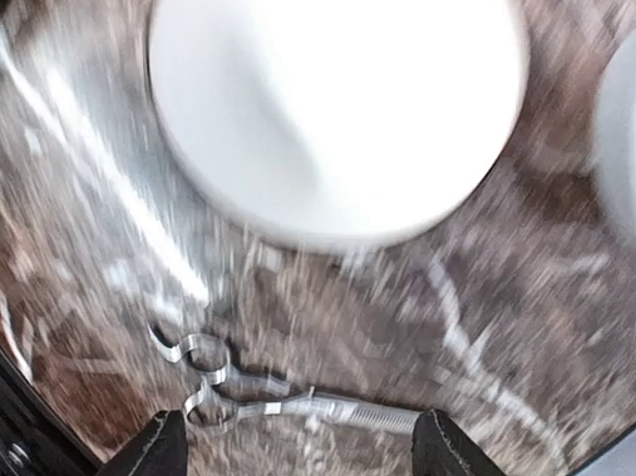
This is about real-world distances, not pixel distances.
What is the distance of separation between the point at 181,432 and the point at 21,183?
0.157 metres

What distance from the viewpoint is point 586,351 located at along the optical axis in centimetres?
20.9

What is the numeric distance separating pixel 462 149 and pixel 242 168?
63 mm

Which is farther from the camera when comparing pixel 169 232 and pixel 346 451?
pixel 346 451

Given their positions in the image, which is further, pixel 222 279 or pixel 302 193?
pixel 222 279

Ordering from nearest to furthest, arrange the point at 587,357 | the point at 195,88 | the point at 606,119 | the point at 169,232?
the point at 195,88, the point at 606,119, the point at 169,232, the point at 587,357

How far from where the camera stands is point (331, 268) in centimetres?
19.1

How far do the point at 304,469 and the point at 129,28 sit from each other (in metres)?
0.242

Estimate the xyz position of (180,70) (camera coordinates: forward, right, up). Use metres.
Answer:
(0.109, -0.038, 0.046)

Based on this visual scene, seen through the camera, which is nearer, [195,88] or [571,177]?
[195,88]

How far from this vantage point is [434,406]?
0.694 feet

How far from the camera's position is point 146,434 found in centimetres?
7.9

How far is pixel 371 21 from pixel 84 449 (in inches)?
10.59

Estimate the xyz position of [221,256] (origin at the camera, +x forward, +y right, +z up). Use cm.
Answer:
(18.7, -4.3, -0.8)

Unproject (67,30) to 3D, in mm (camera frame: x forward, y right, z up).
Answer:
(159, -116, 95)

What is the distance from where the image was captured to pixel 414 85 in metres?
0.114

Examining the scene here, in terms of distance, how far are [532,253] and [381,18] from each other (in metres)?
0.140

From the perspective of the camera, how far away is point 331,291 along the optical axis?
0.193 metres

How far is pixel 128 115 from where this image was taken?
0.560ft

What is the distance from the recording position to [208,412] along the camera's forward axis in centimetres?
20.7

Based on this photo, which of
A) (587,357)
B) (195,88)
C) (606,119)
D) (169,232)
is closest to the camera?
(195,88)

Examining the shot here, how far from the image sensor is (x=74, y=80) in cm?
16.5

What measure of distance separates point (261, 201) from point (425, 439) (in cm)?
7.5
